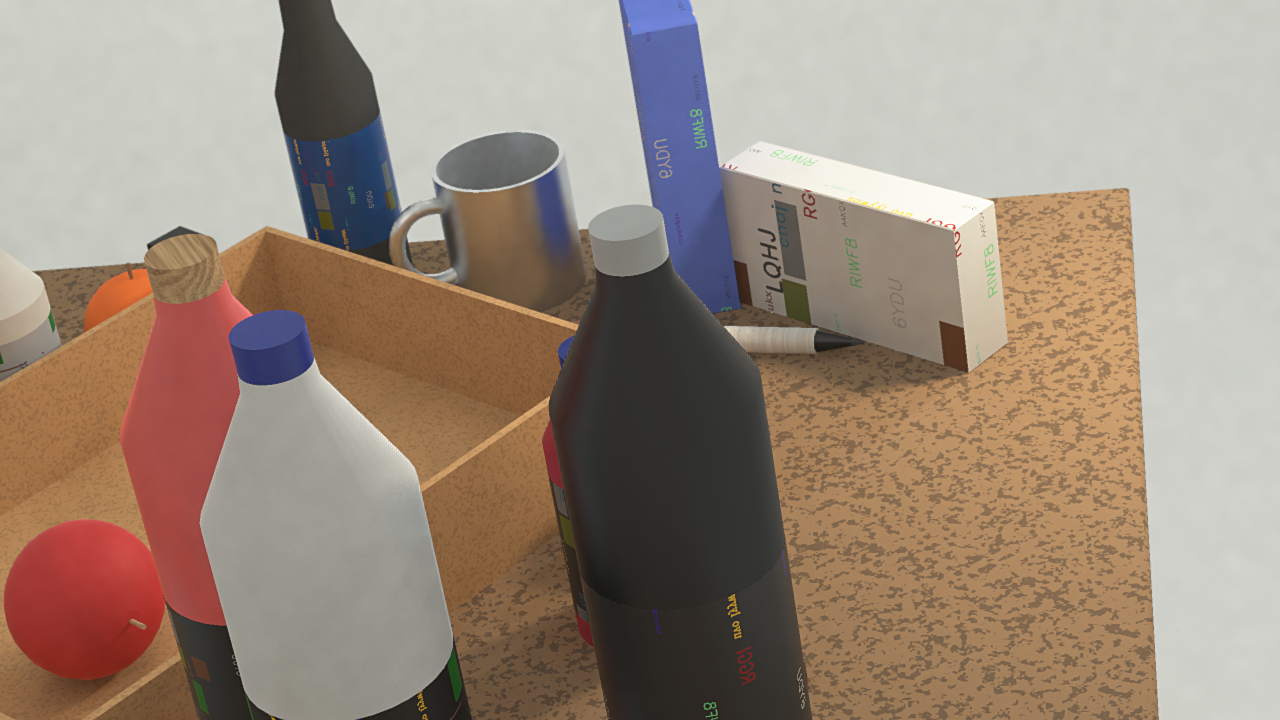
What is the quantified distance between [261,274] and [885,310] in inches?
14.91

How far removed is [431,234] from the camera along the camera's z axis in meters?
3.40

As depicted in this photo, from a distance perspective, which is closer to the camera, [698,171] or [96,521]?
[96,521]

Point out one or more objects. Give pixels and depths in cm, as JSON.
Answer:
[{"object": "bottle", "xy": [673, 496], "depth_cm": 114.4}]

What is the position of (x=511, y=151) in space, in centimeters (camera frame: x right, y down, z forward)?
(-7.9, -12.8, 176.1)

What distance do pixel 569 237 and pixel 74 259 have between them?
1.87 m

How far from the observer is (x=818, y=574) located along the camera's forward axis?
1450 mm

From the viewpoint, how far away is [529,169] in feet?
5.79

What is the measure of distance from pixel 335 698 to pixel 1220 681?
1457 mm

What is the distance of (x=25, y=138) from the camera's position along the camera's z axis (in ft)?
12.52

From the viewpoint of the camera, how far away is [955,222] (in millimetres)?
1557

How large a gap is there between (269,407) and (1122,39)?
2.62 meters

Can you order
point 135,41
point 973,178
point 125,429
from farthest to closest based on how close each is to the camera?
point 135,41 > point 973,178 > point 125,429

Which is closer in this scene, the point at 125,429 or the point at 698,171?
the point at 125,429

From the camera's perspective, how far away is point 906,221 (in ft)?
5.16

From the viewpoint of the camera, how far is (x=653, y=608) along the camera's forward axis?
1174mm

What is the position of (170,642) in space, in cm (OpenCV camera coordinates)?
(-24.2, 14.6, 147.8)

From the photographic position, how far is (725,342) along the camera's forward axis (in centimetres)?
115.3
